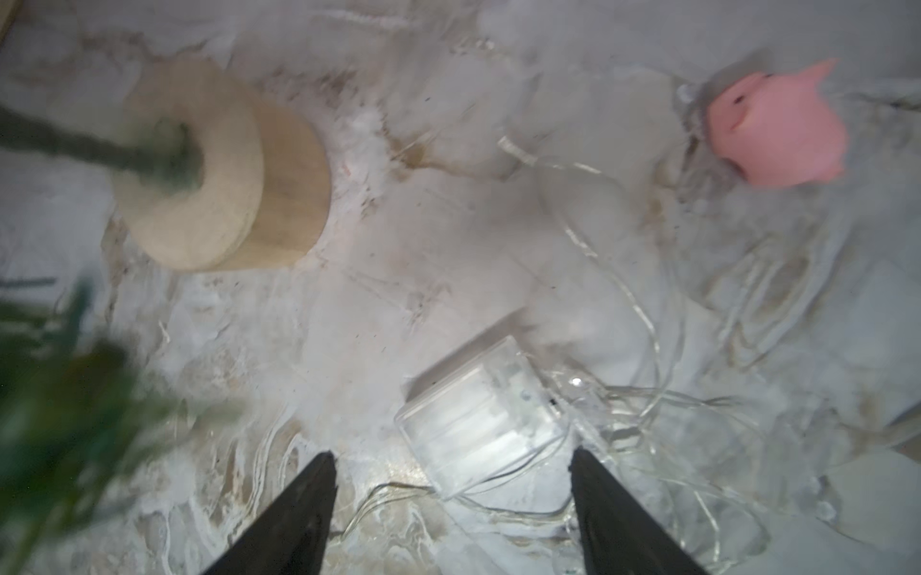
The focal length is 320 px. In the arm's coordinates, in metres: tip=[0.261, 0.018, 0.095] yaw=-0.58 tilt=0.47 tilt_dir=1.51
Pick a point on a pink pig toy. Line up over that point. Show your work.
Pink pig toy: pixel (778, 130)
Spot straight below the gripper: (489, 385)
Error right in the picture ≈ 0.108 m
Error up in the picture ≈ 0.105 m
Picture right, in the arm's axes = (cos(yaw), sin(yaw)) = (cos(-0.58), sin(-0.58)) = (0.836, -0.548)
Picture up, in the arm's axes = (-sin(yaw), cos(yaw)) = (0.548, 0.836)
Move = error right · picture right + error up · picture up = 0.108 · (0.836, -0.548) + 0.105 · (0.548, 0.836) = (0.148, 0.029) m
Goal = tip + move = (0.261, 0.018) + (0.148, 0.029) = (0.409, 0.047) m
Length of the move = √(0.148² + 0.029²) = 0.151 m
Already lined up (within 0.02 m)? 0.151 ≥ 0.02, so no
